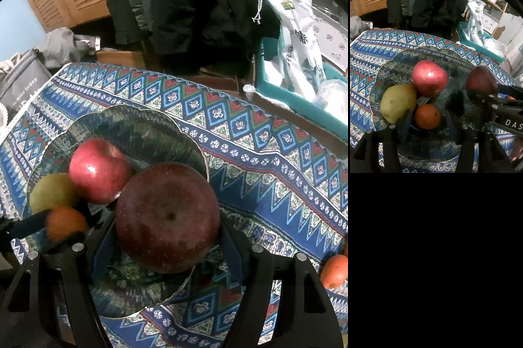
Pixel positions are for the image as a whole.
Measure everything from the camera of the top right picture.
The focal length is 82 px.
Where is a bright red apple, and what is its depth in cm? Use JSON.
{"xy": [429, 78], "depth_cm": 13.0}
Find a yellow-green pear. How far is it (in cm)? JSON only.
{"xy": [398, 102], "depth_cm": 11.5}
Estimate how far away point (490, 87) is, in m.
0.096
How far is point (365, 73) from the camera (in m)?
0.188
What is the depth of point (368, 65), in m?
0.198
